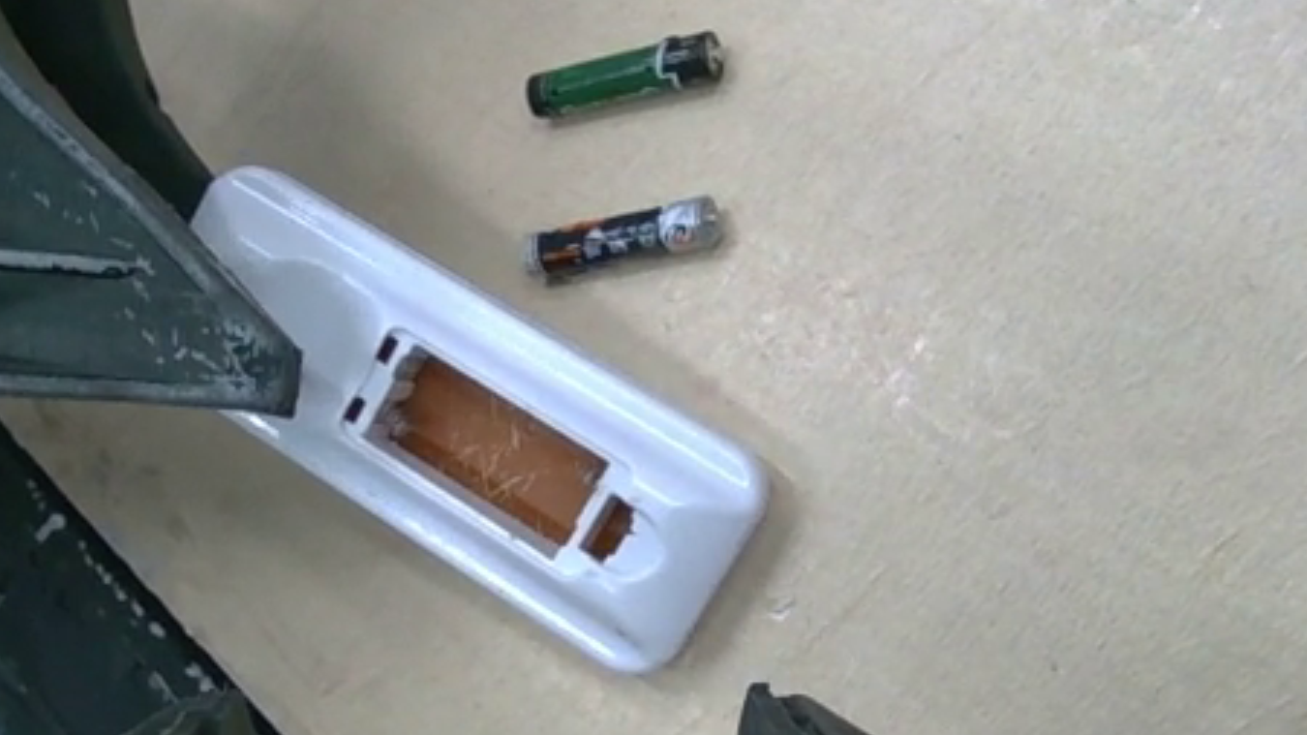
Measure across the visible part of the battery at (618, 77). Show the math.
True size: about 4.4 cm
Endpoints: (526, 101), (721, 52)
Size in the image = sqrt((721 - 526)^2 + (101 - 52)^2) = 201 px
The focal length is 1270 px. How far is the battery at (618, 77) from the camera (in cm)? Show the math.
Depth = focal length * true size / size in the image = 1270 * 4.4 / 201 = 27.8 cm
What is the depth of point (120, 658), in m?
0.330
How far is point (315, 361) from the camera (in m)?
0.269
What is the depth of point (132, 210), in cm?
21.9
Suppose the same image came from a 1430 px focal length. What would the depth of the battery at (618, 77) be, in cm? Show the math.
Depth = focal length * true size / size in the image = 1430 * 4.4 / 201 = 31.3 cm
